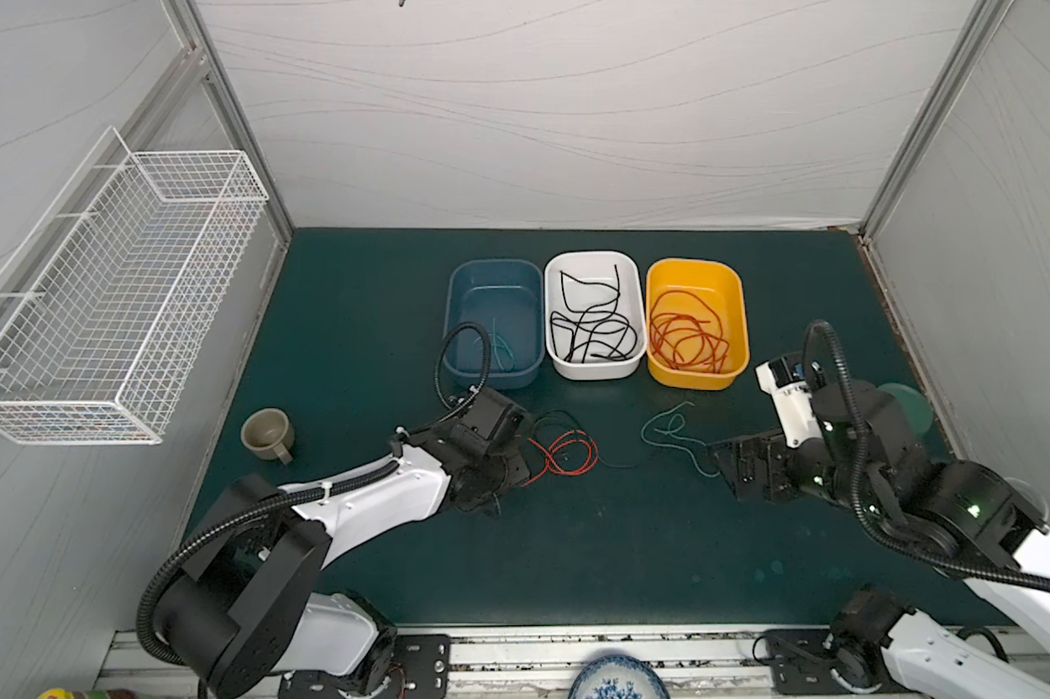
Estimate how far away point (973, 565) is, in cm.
46.4
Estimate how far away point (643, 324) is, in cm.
100.9
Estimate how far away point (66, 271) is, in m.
0.664
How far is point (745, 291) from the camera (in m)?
1.058
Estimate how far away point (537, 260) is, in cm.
109.6
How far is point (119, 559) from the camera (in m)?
0.779
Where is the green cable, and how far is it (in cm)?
(680, 450), 93.2 cm
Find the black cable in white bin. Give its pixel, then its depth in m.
(590, 326), 1.069 m
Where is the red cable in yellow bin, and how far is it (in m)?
(687, 334), 1.070 m
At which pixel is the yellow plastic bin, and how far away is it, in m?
(697, 310), 1.113 m
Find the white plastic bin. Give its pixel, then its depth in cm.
(595, 329), 106.9 cm
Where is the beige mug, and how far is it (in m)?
(267, 433), 0.934 m
